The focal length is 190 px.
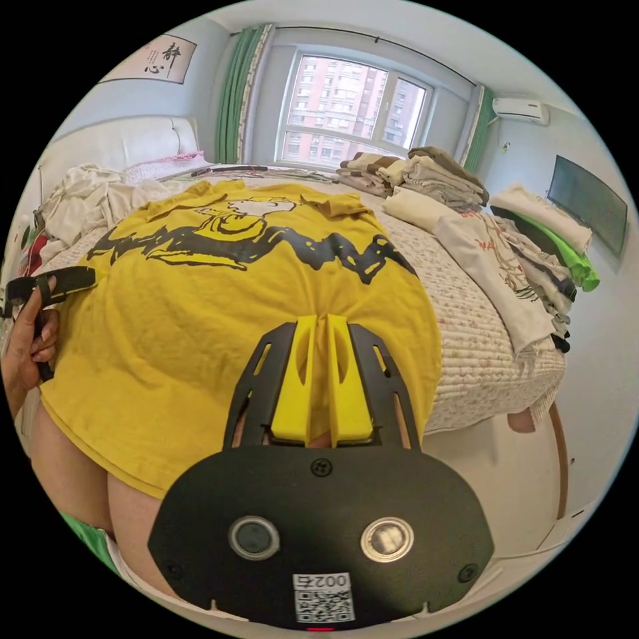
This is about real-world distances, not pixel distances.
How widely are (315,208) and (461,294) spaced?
32.8cm

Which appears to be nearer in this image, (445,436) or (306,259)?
(306,259)

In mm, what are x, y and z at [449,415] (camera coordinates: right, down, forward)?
(207, 146, 240)

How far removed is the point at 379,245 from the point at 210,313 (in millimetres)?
234

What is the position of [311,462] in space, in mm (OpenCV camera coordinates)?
(-3, 40, 46)

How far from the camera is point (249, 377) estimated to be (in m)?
0.078

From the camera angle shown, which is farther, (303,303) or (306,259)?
(306,259)

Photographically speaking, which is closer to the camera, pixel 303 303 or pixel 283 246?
pixel 303 303

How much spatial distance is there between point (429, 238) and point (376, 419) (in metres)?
0.485

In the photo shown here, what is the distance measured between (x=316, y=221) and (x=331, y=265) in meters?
0.150

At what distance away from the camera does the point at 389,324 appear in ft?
0.559

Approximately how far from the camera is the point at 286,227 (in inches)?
10.12

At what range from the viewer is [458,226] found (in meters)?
0.337

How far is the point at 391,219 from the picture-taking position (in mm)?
447

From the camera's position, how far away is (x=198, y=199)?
1.197 feet

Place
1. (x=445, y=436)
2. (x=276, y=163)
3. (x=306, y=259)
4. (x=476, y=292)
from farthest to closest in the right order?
(x=276, y=163), (x=445, y=436), (x=476, y=292), (x=306, y=259)

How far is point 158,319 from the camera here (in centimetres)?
12.9

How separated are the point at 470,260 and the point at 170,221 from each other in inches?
22.65

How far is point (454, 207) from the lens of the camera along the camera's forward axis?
0.623 metres

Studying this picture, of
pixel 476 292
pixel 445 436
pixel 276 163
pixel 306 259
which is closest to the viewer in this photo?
pixel 306 259

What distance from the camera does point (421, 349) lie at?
16.4 cm

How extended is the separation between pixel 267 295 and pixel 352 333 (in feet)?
0.299

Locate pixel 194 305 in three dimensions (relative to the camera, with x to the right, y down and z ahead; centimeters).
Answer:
(-11.1, -1.7, 14.1)
